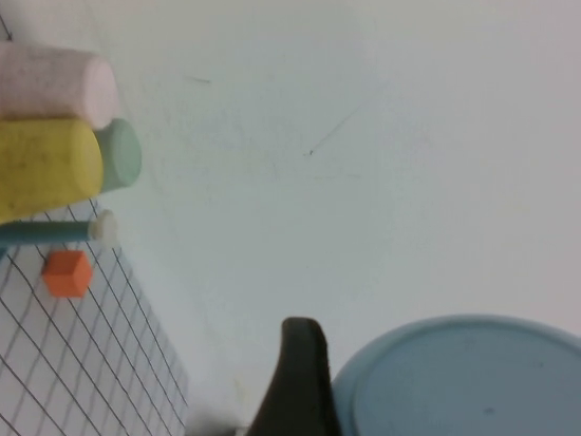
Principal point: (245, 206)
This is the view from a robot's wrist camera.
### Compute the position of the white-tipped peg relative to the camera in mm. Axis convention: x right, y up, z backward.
-176, -19, -561

